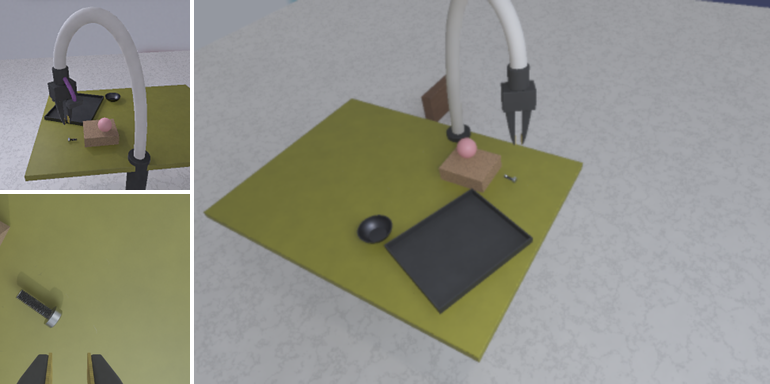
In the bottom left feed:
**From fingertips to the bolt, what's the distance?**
122 mm

